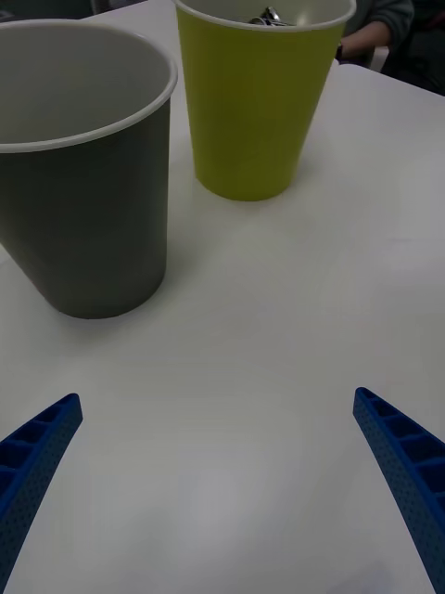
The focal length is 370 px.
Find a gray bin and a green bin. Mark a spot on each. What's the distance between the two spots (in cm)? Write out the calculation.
Gray bin: pixel (94, 213), depth ≈ 28.4 cm
Green bin: pixel (250, 103), depth ≈ 41.4 cm
Offset in the image plane ≈ 20.5 cm
Depth offset = 41.4 - 28.4 = 13.0 cm
Distance = sqrt(offset in the image plane^2 + depth offset^2) = sqrt(20.5^2 + 13.0^2) = 24.3 cm
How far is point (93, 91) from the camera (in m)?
0.37
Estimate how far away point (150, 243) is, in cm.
36.7
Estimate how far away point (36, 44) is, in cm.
33.4
